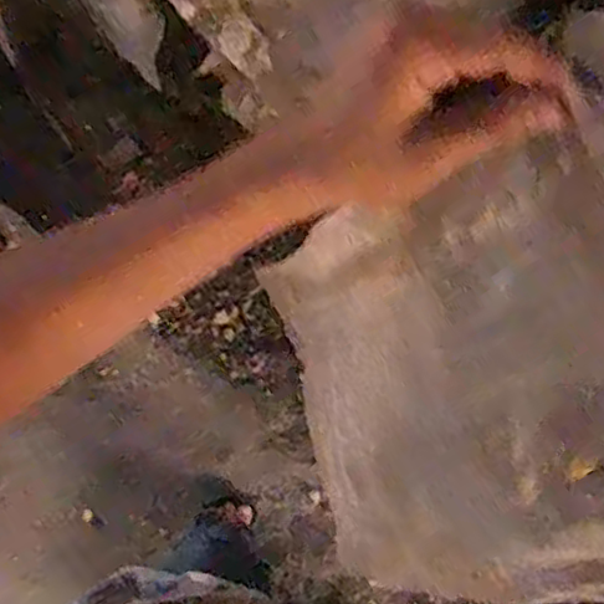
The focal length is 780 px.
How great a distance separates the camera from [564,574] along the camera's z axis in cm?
49.4

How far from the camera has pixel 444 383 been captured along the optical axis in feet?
1.52

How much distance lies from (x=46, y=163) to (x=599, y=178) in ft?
3.82

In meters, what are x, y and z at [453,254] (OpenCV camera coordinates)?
(0.078, -0.023, 0.397)

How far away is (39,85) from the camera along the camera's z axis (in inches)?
69.20

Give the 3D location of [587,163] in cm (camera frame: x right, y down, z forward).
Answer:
(12.6, -6.0, 34.3)

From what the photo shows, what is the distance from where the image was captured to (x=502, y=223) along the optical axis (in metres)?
0.38

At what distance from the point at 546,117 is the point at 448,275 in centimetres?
10.2

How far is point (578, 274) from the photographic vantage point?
37.5 centimetres

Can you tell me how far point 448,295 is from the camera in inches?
16.44

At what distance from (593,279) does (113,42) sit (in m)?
1.49

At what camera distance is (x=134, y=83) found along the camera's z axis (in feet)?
5.60

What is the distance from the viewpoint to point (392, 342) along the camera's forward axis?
1.688 ft

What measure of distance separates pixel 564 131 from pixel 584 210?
0.04 metres

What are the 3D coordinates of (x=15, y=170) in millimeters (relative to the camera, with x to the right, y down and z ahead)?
(-462, -207, 1353)

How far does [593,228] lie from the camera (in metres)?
0.36
